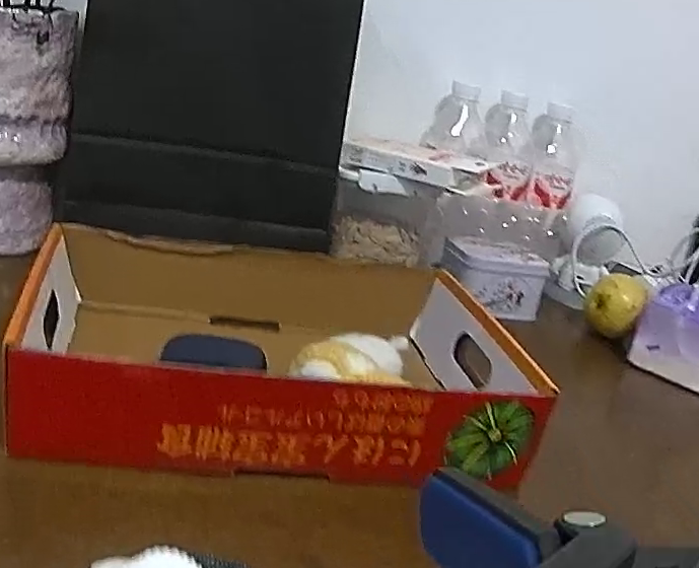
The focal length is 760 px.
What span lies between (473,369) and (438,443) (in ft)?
0.419

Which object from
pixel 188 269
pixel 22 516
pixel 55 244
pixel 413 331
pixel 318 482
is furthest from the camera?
pixel 413 331

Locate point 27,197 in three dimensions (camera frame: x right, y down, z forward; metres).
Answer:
(-0.305, -0.085, 0.676)

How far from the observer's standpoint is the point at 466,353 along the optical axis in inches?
22.98

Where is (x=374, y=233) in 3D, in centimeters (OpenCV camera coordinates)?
(2.6, -5.1, 77.5)

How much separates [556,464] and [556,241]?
41.0 centimetres

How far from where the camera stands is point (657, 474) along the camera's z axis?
538 millimetres

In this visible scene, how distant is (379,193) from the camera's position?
2.470ft

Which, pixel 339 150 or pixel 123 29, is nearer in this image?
pixel 123 29

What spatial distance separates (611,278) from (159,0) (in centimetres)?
54.5

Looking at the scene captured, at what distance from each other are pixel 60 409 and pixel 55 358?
0.106 feet

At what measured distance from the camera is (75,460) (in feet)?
1.313

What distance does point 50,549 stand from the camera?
33.1 cm

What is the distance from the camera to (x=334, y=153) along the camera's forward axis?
71.6 centimetres

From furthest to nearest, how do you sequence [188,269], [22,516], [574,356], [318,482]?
[574,356] > [188,269] > [318,482] > [22,516]

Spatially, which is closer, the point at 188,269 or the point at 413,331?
the point at 188,269

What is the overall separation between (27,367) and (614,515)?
14.97 inches

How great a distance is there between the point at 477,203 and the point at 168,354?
45.4 cm

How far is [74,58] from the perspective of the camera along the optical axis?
67.0cm

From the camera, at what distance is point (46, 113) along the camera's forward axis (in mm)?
646

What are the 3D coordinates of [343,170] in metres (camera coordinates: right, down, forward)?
(-0.004, -0.109, 0.733)

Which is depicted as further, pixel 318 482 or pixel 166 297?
pixel 166 297

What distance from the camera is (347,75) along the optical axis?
0.691 m
